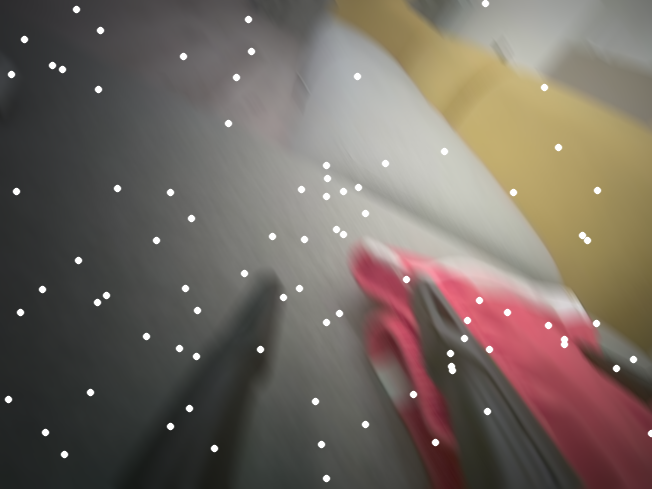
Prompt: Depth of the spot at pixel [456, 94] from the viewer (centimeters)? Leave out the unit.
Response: 151

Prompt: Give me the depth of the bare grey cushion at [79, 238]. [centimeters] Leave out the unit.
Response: 12

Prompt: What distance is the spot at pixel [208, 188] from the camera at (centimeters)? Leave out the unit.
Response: 18

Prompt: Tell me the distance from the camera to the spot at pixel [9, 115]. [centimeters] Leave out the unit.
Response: 15

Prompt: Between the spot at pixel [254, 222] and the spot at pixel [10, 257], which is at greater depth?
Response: spot at pixel [254, 222]

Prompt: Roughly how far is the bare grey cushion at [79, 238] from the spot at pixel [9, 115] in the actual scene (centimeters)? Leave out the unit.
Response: 8

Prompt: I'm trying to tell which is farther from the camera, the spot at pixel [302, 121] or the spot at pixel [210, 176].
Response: spot at pixel [302, 121]

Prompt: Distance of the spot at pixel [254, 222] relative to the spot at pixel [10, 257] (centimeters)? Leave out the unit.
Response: 10

